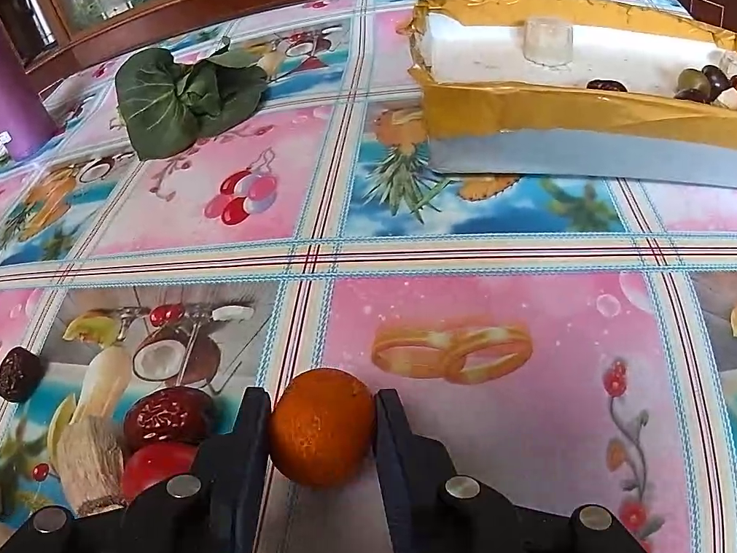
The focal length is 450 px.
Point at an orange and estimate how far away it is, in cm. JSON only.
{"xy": [321, 427], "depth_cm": 10.9}
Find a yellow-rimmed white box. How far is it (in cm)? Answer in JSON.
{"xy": [498, 111], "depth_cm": 16.0}
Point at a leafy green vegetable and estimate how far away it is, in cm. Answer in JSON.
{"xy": [170, 104], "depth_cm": 27.8}
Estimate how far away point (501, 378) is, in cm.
13.2
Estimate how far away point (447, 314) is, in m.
0.153
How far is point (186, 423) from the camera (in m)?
0.131
